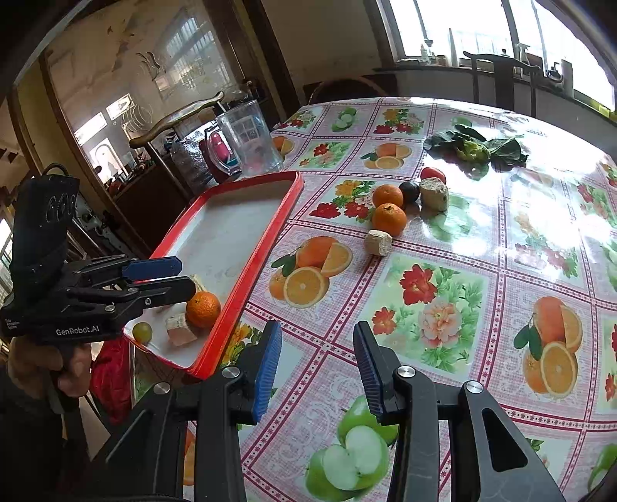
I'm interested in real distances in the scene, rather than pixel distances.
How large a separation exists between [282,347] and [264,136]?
352 mm

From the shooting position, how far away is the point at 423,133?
35.2cm

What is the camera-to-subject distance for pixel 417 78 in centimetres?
106.5

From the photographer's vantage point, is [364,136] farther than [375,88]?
No

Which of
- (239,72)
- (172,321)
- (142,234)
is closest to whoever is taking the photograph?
(172,321)

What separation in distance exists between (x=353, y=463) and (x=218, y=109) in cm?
111.5

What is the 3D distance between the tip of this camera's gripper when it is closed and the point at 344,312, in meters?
0.070

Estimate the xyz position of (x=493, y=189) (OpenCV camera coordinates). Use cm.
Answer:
(23.6, -10.0, 23.5)

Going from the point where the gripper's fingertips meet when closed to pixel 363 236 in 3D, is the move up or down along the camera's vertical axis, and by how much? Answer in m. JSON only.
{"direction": "up", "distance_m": 0.067}

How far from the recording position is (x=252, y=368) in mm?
81

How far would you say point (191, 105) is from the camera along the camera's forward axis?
0.670 m

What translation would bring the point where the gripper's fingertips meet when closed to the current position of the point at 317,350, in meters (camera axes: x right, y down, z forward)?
(0.002, 0.030, 0.050)

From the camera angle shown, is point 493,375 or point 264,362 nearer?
point 264,362

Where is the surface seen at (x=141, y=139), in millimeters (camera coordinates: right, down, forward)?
(-575, -419, 551)

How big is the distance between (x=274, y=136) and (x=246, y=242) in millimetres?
317

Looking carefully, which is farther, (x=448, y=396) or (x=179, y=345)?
(x=179, y=345)

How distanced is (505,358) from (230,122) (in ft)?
1.566

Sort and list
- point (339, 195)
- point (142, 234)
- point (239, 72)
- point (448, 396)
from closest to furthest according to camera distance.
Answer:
point (448, 396) < point (339, 195) < point (142, 234) < point (239, 72)

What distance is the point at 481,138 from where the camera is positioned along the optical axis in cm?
28.6

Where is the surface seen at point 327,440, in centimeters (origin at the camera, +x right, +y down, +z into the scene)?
(0.9, 11.9, 13.1)

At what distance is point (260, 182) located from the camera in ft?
1.205

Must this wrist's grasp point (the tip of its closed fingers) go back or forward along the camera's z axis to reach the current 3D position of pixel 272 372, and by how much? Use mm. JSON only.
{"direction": "back", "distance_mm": 39}

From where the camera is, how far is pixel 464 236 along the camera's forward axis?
0.682 ft

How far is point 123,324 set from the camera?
0.104 metres

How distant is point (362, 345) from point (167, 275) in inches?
7.37

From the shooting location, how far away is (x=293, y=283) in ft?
0.764

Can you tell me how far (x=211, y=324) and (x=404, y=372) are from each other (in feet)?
0.623
